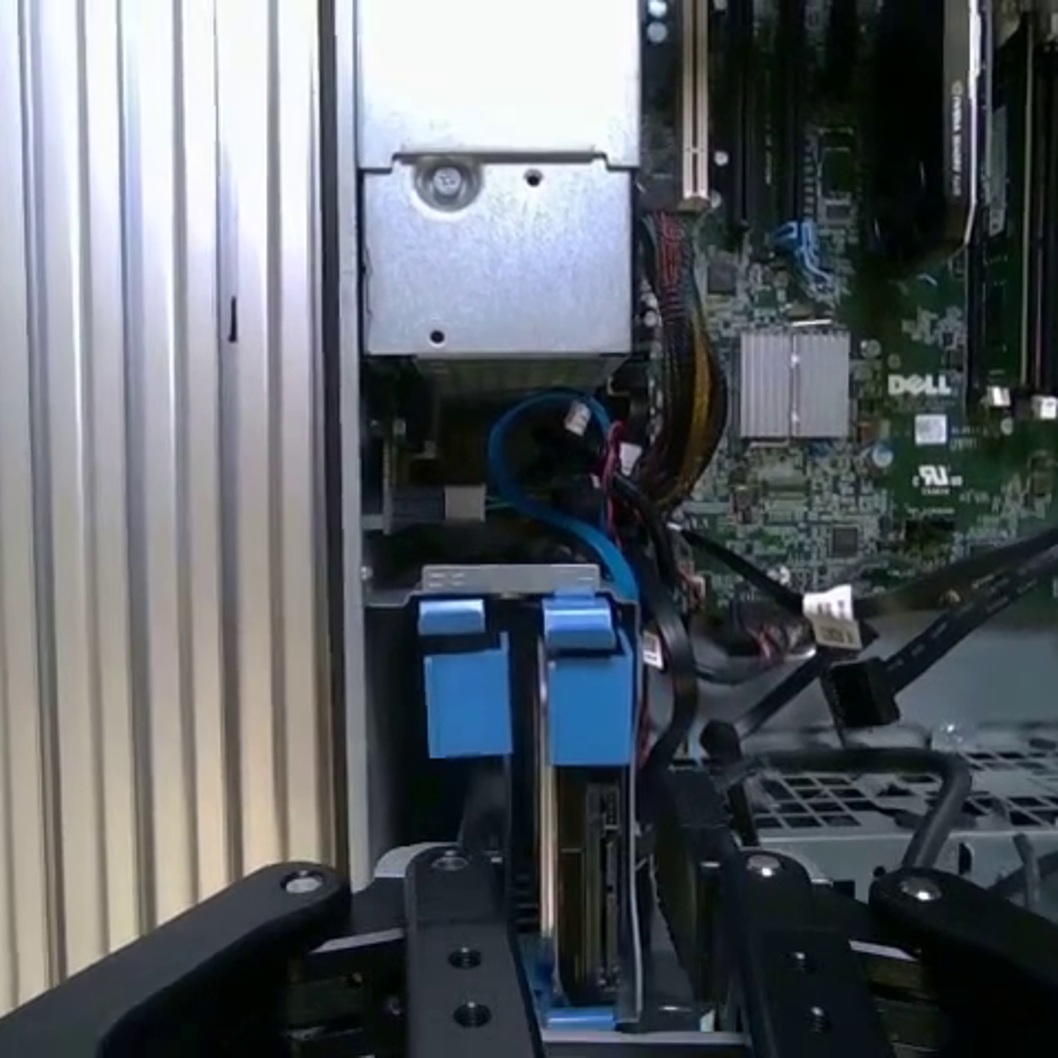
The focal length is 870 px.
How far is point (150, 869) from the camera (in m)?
0.374
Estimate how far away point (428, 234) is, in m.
0.202
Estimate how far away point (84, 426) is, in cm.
36.4
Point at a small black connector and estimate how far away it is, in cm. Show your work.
Location: (860, 695)
Edges: (851, 661), (868, 725)
Size in the image = sqrt((868 - 851)^2 + (725 - 661)^2) = 66 px
Real size ≈ 1.4 cm
Distance from the camera = focal length * real size / size in the image = 870 * 1.4 / 66 = 18.5 cm
